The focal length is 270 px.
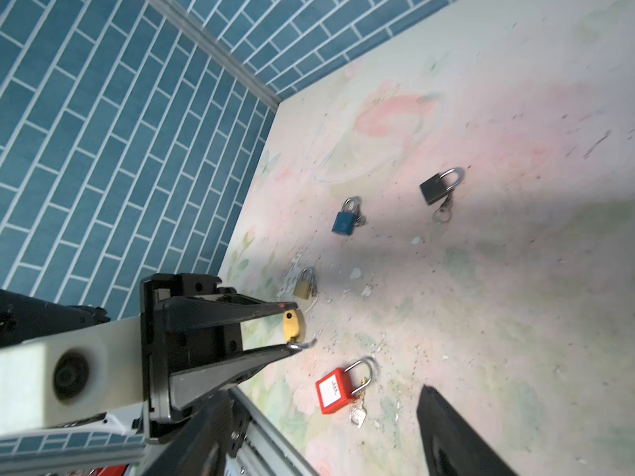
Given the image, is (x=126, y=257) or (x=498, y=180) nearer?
(x=498, y=180)

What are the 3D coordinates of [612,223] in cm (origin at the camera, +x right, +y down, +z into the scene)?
(25.2, -1.1, 22.6)

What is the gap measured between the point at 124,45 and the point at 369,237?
724mm

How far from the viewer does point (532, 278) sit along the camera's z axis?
251 millimetres

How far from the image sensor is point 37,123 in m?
0.566

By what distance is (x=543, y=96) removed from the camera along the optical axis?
306mm

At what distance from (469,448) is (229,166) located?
867mm

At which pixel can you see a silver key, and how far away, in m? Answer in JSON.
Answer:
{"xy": [358, 413], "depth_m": 0.324}

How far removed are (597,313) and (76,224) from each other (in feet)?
2.838

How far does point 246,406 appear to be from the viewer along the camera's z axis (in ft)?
1.550

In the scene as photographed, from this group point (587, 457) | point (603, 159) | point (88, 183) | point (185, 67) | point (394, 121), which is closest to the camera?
point (587, 457)

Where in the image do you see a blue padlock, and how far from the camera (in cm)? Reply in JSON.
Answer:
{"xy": [345, 220], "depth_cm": 44.2}

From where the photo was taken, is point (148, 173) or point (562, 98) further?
point (148, 173)

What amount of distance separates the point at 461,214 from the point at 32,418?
1.214 ft

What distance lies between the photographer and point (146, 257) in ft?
2.283

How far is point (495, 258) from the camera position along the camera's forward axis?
279 millimetres

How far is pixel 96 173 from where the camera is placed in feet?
2.059

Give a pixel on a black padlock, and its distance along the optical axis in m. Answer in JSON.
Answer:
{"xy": [436, 187], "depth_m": 0.347}

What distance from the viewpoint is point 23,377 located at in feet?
0.332

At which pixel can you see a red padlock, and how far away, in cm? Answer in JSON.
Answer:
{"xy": [335, 389], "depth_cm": 33.6}

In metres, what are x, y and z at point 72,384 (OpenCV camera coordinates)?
(-0.108, 0.060, 0.117)
